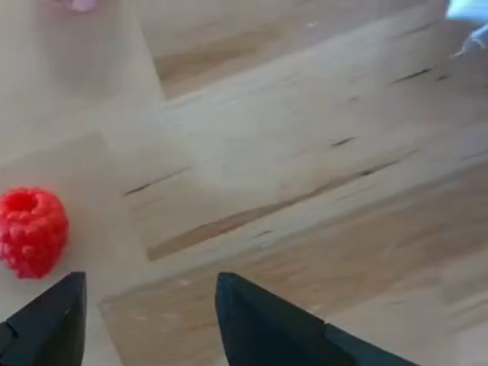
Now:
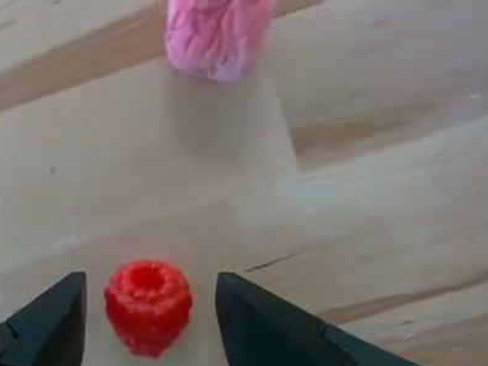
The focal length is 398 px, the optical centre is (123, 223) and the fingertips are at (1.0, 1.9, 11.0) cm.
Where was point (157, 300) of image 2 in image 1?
[30, 219]
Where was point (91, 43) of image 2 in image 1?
out of view
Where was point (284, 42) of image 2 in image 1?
out of view
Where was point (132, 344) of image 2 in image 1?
[14, 266]
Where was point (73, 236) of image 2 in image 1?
out of view
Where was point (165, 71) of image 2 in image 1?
[29, 3]
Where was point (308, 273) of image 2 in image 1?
[178, 194]
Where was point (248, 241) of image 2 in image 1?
[122, 168]
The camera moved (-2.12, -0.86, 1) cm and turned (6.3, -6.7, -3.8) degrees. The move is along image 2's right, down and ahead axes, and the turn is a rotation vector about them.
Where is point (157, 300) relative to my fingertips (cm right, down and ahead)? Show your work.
Same point in image 1: (30, 219)
Lens distortion: small
Without the rotation = (30, 219) rotated by (-6.3, 6.7, 3.8) degrees = (77, 258)
Disparity in x = 77 - 157 = -80 px
Pixels from centre = 77 - 123 = -46 px
Depth = (focal length * move right - pixels from centre * move ahead) / disparity = (398 * (-2.12) - (-46) * 1) / (-80) = (-843.76 - (-46)) / (-80) = -797.76 / (-80) = 10.0 cm
Right of the camera = (x - centre x) * depth / focal length = (157 - 123) * 10.0 / 398 = 0.9 cm
Down from the camera = (y - centre y) * depth / focal length = (300 - 223) * 10.0 / 398 = 1.9 cm
From the fingertips = (right, down, depth) - fingertips = (0.9, 1.9, 10.0) - (1.0, 1.9, 11.0) = (-0.1, 0.0, -1.0) cm
Between the fingers? yes
